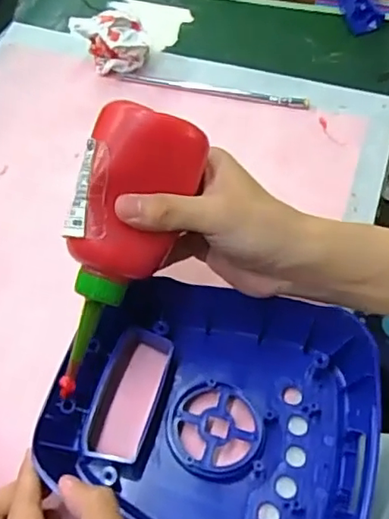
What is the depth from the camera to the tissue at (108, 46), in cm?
55.1
